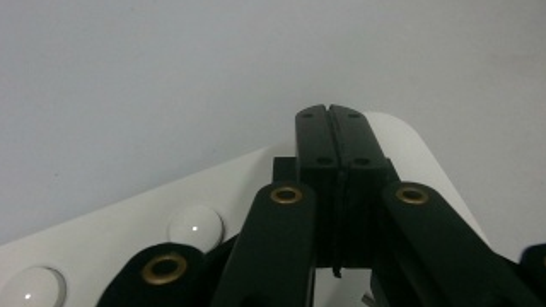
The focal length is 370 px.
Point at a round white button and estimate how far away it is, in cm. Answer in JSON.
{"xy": [31, 297], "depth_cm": 9.3}
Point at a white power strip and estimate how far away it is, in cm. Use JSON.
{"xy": [84, 248], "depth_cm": 10.0}
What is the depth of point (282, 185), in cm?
7.9
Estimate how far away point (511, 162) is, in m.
0.150
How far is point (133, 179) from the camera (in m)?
0.141
